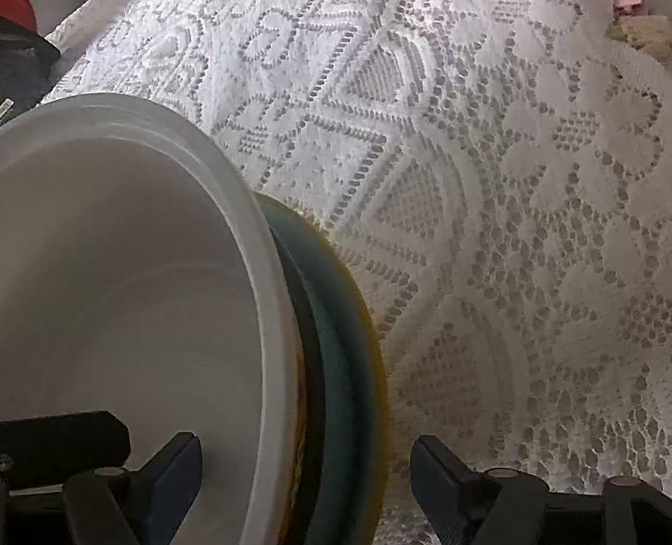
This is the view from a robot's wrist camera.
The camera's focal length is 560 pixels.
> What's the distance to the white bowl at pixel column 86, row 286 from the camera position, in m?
The camera is 0.150 m from the white bowl at pixel column 86, row 286.
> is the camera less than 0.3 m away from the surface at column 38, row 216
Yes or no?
Yes.
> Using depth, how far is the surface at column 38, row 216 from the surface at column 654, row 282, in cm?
Straight line: 18.0 cm.
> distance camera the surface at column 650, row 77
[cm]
Roughly 17.6 cm.
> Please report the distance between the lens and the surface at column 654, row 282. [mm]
153 mm.
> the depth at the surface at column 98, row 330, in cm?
Approximately 15.2 cm.
